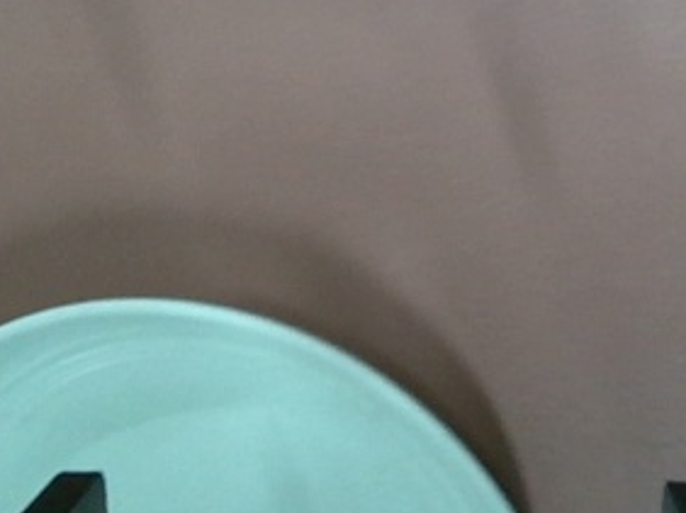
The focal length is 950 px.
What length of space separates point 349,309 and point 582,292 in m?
0.060

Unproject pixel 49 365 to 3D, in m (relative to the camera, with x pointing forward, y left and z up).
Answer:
(0.261, 0.076, -0.028)

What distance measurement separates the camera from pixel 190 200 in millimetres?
250

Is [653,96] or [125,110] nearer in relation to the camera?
[653,96]

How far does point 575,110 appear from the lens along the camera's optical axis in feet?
0.722

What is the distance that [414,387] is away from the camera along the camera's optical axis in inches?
9.77

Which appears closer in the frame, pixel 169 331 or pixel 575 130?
pixel 575 130

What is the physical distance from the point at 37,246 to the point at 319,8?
102 mm

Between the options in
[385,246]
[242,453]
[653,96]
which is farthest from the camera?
[242,453]

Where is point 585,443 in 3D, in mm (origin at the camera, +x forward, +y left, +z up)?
(241, -62, -48)

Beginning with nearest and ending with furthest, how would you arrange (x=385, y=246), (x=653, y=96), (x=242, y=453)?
(x=653, y=96), (x=385, y=246), (x=242, y=453)

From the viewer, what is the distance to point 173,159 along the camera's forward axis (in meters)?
0.248

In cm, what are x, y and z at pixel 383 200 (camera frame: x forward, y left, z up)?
(23.8, -1.0, 1.4)

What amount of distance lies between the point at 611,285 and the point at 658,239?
16mm

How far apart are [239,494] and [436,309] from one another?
0.076 m

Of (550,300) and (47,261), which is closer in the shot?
(550,300)

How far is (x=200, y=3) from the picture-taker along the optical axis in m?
0.236

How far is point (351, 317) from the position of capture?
0.248m

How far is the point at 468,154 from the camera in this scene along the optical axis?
0.229 meters

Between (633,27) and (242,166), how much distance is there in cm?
10.3

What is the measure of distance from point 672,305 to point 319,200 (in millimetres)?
92

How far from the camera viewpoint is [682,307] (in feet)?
0.740

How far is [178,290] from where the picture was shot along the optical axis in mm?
258
